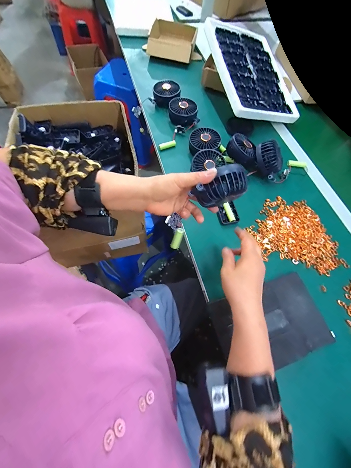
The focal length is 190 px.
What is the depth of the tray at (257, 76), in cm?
59.9
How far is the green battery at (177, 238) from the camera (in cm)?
40.4
